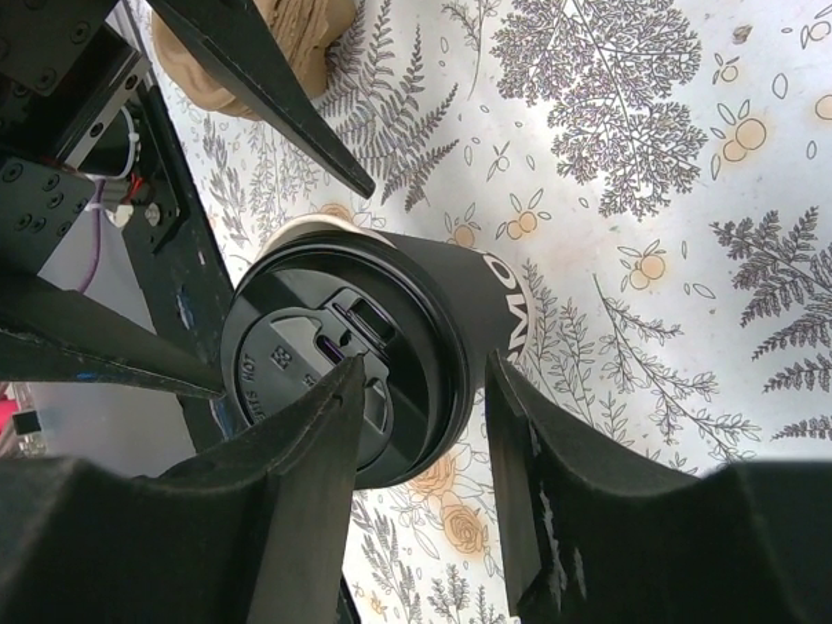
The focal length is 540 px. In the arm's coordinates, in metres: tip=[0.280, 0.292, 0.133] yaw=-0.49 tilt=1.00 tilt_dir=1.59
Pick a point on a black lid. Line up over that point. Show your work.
Black lid: at (328, 296)
Going straight down, the gripper lands at: (470, 358)
Offset right in the image ≈ -0.031 m
Offset up in the image ≈ 0.020 m
Image right, in the arm's axes = (cos(yaw), sin(yaw)) = (cos(-0.49), sin(-0.49)) = (0.882, -0.471)
Image up, in the arm's axes = (-sin(yaw), cos(yaw)) = (0.471, 0.882)
Move = offset right · image right + offset up · image up = -0.031 · (0.882, -0.471) + 0.020 · (0.471, 0.882) = (-0.018, 0.032) m
Goal = tip + move = (0.280, 0.292) + (-0.018, 0.032) = (0.262, 0.324) m
Length of the move = √((-0.018)² + 0.032²) = 0.037 m
Lined up to begin with (within 0.02 m)? 0.037 ≥ 0.02, so no
